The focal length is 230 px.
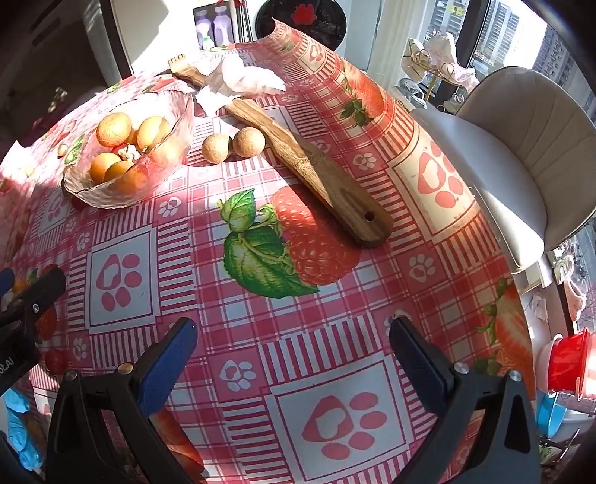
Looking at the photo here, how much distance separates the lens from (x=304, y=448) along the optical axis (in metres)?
0.094

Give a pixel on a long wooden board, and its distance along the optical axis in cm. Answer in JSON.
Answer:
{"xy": [313, 163], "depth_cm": 15.9}

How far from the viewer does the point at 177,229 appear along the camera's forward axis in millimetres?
146

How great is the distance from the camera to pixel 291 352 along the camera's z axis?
117 millimetres

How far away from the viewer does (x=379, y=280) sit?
0.134 metres

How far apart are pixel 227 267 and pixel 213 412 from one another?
88 mm

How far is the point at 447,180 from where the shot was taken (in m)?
0.118

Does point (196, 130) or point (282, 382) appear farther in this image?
point (196, 130)

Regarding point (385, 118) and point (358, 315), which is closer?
point (358, 315)

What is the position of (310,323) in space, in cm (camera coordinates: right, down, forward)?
(1.0, 3.9, 12.4)

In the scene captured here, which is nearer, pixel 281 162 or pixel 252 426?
pixel 252 426

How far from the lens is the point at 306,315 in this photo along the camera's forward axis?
12.6cm

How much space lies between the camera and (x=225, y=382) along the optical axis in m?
0.109

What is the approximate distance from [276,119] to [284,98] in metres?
0.045

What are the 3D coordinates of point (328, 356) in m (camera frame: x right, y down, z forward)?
(0.020, 0.057, 0.117)

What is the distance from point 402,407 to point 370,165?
17.4cm

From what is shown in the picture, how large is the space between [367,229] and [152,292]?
144mm

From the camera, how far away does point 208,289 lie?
13.0 centimetres
